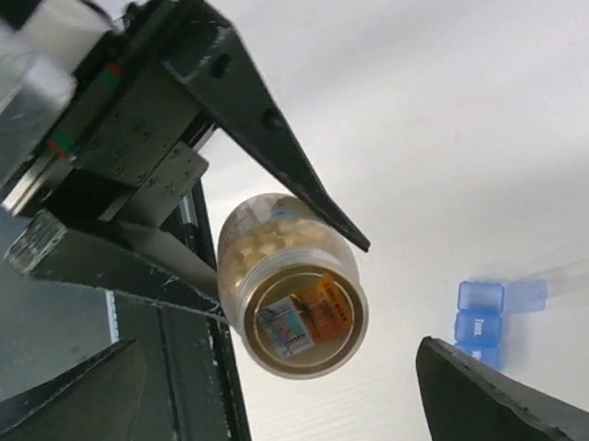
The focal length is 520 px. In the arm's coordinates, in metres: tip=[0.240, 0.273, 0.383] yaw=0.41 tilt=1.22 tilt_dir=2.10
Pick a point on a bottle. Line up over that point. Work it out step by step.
Bottle: at (292, 293)
Going straight down, the gripper lands at: (296, 357)
Offset right in the image: about 0.002 m
Offset up in the image: about 0.018 m
Image right, in the arm's axes = (cos(yaw), sin(yaw)) = (cos(0.41), sin(0.41)) = (0.917, 0.399)
Image up, in the arm's axes = (-sin(yaw), cos(yaw)) = (-0.399, 0.917)
Move = offset right * image right + offset up * image up = 0.002 * (0.917, 0.399) + 0.018 * (-0.399, 0.917) = (-0.005, 0.017) m
Target = tip + move = (0.240, 0.273) + (-0.005, 0.017) = (0.235, 0.290) m
Distance to move = sqrt((-0.005)^2 + 0.017^2) = 0.018 m
Lined up to begin with (within 0.02 m)? 0.018 < 0.02, so yes
